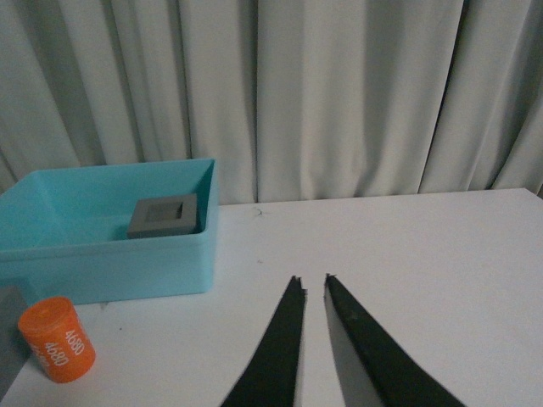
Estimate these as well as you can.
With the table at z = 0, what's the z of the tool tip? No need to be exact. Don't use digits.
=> Twenty-seven centimetres
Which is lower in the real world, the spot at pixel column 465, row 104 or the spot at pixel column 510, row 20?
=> The spot at pixel column 465, row 104
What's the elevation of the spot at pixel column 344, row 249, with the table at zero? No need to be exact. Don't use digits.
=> Zero centimetres
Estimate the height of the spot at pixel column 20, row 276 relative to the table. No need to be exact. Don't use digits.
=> Six centimetres
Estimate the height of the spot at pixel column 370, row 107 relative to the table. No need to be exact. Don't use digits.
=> Seventeen centimetres
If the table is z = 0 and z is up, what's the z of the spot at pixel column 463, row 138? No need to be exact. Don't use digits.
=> Twelve centimetres
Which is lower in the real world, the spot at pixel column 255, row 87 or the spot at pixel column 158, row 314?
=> The spot at pixel column 158, row 314
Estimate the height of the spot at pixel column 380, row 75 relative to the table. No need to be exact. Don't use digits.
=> Twenty-three centimetres
